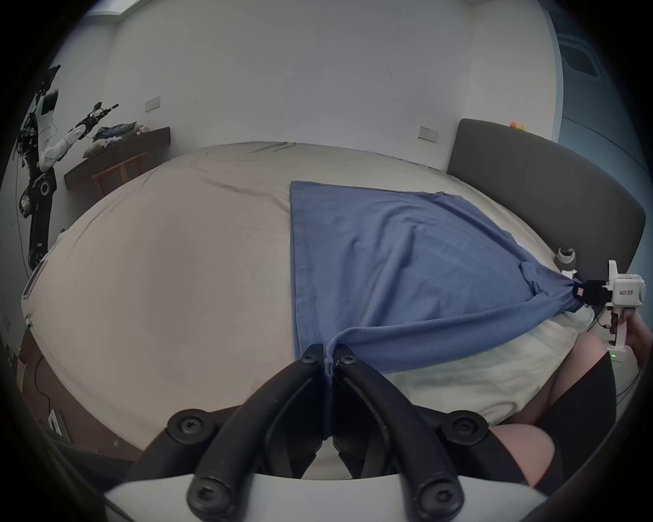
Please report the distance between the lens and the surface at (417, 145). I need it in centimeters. 120.0 centimeters
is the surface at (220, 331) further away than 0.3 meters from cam Nope
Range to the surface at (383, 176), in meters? 0.689 meters
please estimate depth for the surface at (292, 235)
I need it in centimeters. 29.1 centimeters
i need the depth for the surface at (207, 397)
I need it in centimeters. 11.5 centimeters
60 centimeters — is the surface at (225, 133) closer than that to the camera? Nope
